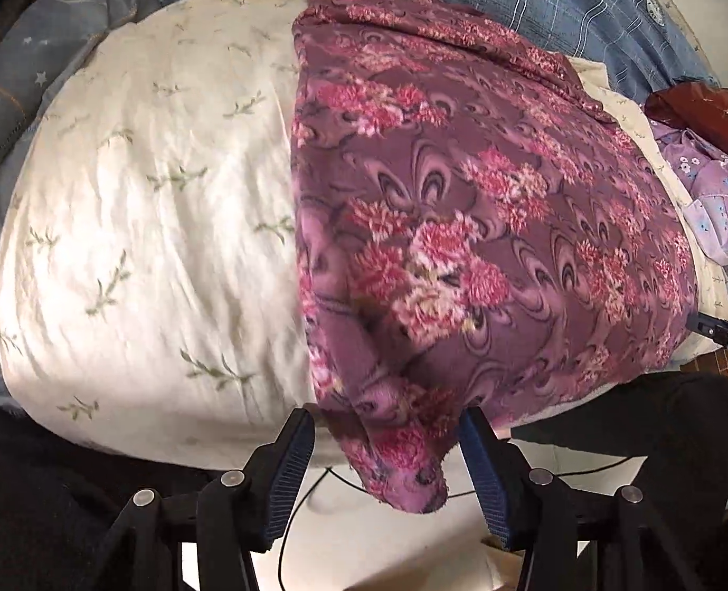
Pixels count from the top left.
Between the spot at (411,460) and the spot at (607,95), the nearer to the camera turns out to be the spot at (411,460).
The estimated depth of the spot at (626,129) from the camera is 403 mm.
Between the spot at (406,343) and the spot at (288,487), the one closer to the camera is the spot at (288,487).
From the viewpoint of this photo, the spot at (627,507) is 45 mm away.
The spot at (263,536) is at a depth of 55 mm.
